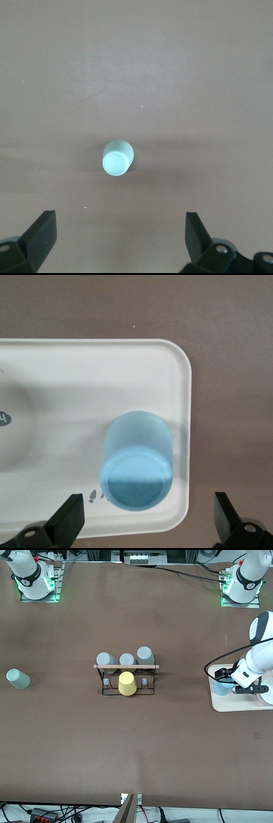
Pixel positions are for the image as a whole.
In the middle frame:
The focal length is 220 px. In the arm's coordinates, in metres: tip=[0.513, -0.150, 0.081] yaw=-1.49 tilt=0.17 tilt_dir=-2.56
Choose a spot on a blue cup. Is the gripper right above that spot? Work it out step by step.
Blue cup: at (136, 469)
Where the gripper would land: (150, 497)
Offset right in the image ≈ -0.009 m
Offset up in the image ≈ 0.024 m
Image right, in the arm's axes = (cos(yaw), sin(yaw)) = (cos(-1.49), sin(-1.49)) = (0.081, -0.997)
Image up, in the arm's axes = (-sin(yaw), cos(yaw)) = (0.997, 0.081)
Move = offset right × image right + offset up × image up = -0.009 × (0.081, -0.997) + 0.024 × (0.997, 0.081) = (0.023, 0.011) m
New position = tip + move = (0.513, -0.150) + (0.023, 0.011) = (0.536, -0.139) m
Distance to move = √(0.023² + 0.011²) = 0.025 m
Lined up (within 0.02 m)? 0.025 ≥ 0.02, so no
